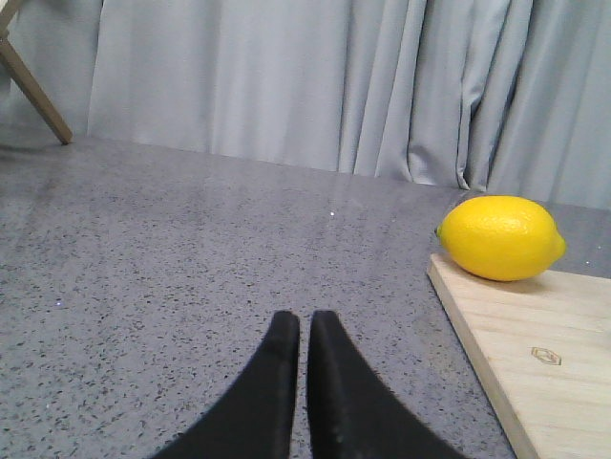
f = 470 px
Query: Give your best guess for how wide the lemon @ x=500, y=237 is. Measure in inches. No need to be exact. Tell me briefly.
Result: It measures about 3 inches.
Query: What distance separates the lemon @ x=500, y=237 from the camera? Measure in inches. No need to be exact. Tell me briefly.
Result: Around 13 inches.
